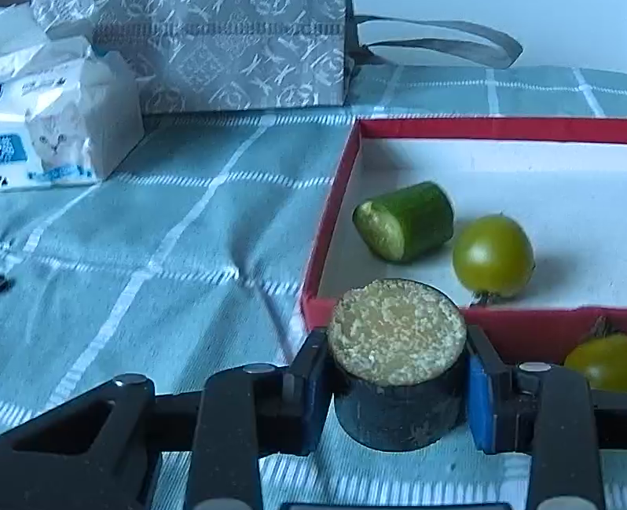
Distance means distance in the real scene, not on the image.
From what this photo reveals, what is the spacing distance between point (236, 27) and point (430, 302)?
38.8 cm

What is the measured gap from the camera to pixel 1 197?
0.39m

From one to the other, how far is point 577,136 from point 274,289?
0.725ft

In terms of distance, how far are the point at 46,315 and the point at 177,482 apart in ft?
0.43

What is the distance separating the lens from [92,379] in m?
0.23

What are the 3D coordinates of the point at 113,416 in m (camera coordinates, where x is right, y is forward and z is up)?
(-0.033, 0.090, -0.027)

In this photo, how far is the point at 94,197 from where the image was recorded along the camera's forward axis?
37.2 centimetres

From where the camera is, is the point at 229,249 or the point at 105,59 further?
the point at 105,59

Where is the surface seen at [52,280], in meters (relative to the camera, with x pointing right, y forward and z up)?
(-0.141, 0.296, -0.016)

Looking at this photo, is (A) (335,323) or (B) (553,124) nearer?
(A) (335,323)

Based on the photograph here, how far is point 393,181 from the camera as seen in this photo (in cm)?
34.6

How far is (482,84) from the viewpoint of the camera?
50.8cm

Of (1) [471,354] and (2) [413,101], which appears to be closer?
(1) [471,354]

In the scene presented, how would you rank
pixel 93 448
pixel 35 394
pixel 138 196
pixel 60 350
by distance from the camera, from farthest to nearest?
pixel 138 196, pixel 60 350, pixel 35 394, pixel 93 448

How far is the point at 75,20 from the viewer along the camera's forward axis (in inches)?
16.08

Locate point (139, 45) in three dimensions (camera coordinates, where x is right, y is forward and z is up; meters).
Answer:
(-0.152, 0.462, 0.173)

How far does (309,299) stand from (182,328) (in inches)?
2.77

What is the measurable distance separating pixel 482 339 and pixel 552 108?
37.7 cm

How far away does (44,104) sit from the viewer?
1.184 feet

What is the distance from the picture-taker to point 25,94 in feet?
1.19

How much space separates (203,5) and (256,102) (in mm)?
95

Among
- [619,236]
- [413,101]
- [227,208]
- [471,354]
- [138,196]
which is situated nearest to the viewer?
[471,354]

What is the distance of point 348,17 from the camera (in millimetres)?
473
